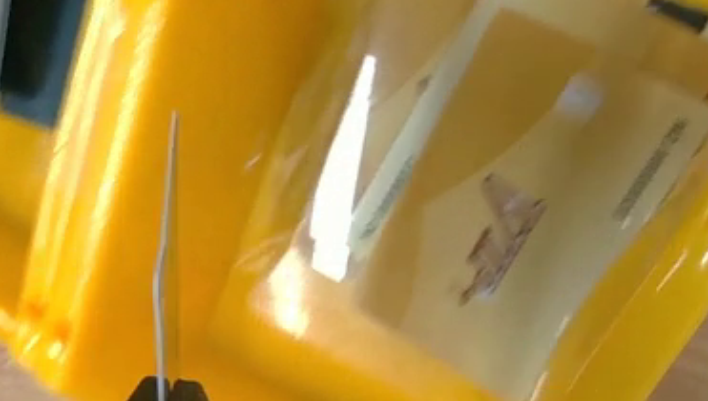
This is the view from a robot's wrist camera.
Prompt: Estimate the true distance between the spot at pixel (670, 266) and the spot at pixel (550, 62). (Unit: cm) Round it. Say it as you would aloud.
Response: Seven centimetres

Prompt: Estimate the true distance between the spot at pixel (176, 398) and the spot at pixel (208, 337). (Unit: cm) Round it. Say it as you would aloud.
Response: Thirteen centimetres

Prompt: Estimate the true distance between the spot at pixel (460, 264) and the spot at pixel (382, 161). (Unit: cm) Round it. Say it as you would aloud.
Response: Three centimetres

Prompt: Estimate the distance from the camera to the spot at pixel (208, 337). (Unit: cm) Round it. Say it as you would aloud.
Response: Twenty-six centimetres

